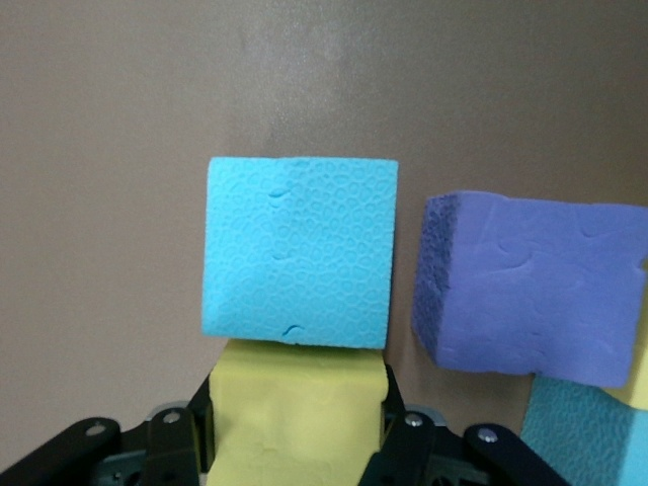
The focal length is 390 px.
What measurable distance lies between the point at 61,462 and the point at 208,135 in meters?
0.14

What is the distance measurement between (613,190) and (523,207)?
0.284ft

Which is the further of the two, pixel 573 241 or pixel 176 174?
pixel 176 174

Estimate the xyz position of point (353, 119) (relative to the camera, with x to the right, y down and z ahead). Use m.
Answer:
(0.012, -0.057, 0.176)

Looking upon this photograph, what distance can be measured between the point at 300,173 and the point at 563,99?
0.13m

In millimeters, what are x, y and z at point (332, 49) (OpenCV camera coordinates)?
(2, -89, 174)

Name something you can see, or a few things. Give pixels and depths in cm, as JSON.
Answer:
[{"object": "light blue block", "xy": [298, 257], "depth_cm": 12.3}, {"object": "yellow block", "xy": [300, 405], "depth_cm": 12.9}, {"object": "purple block", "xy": [527, 290], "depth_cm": 12.2}]

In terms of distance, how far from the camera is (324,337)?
4.90 inches

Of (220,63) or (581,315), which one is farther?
(220,63)

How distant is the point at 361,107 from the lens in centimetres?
17.6

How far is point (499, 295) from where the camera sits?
0.404 ft

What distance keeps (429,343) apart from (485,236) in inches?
1.66

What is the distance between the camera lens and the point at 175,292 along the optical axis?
0.19 meters

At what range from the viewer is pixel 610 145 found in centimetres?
17.2

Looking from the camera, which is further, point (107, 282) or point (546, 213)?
point (107, 282)

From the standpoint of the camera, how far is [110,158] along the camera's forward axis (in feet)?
0.60

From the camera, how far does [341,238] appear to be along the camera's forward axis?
0.12 meters

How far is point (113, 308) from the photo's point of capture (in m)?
0.19
